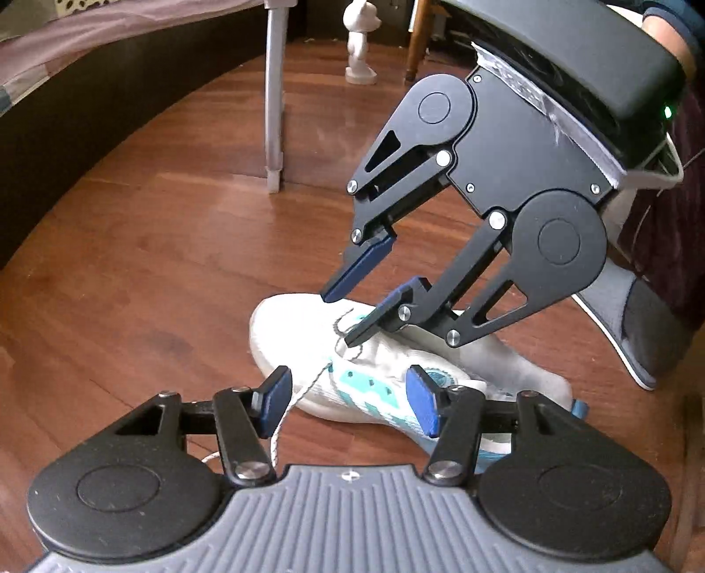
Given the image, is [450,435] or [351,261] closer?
[450,435]

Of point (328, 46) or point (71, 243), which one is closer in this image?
point (71, 243)

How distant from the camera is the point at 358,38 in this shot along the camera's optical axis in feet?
2.022

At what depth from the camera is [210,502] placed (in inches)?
1.68

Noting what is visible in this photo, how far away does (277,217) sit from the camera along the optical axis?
1.347ft

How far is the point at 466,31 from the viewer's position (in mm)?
873

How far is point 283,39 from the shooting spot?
262mm

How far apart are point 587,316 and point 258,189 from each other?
0.485 meters

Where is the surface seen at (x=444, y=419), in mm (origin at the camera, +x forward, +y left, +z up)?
(95, -30, -39)

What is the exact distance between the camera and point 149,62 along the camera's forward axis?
52.8 cm

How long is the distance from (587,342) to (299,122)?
60.9cm

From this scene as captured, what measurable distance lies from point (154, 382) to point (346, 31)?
142.4 cm

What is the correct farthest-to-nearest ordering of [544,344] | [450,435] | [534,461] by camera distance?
[544,344], [450,435], [534,461]

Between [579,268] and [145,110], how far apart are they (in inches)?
34.56

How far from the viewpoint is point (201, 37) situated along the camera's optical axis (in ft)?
2.087

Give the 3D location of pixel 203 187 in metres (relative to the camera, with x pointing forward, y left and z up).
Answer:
(0.448, 0.221, 0.161)

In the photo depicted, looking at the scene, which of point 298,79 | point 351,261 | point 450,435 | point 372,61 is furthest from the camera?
point 372,61

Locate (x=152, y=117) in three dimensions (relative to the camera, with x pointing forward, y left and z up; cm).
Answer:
(62.6, 49.0, 43.7)

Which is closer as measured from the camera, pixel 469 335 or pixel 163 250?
pixel 469 335

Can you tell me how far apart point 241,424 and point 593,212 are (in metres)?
0.132

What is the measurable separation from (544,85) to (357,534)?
0.128 meters

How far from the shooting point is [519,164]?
10.8 centimetres

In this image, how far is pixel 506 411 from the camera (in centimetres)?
9.4
